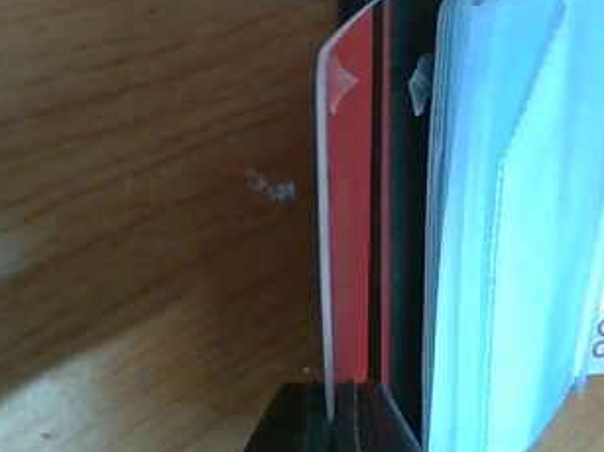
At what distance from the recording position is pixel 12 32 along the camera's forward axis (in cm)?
8.7

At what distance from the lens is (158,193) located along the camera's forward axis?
0.346 ft

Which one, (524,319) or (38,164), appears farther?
(524,319)

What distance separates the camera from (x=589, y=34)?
13.7cm

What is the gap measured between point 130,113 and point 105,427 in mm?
45

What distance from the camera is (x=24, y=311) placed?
0.10 metres

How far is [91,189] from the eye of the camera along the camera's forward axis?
99mm

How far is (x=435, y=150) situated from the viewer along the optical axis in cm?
12.4

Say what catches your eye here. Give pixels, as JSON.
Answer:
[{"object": "red card", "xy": [353, 187]}]

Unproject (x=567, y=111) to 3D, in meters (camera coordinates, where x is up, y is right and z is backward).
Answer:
(0.021, 0.049, -0.139)

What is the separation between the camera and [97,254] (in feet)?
0.34

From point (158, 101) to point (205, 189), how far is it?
0.60 inches

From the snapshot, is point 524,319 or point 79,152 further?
point 524,319

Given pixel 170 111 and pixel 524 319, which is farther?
pixel 524 319

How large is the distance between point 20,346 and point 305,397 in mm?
37

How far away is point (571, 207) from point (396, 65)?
0.173 ft

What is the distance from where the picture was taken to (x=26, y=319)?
9.9cm

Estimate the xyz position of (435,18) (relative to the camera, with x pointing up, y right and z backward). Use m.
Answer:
(0.034, 0.022, -0.123)
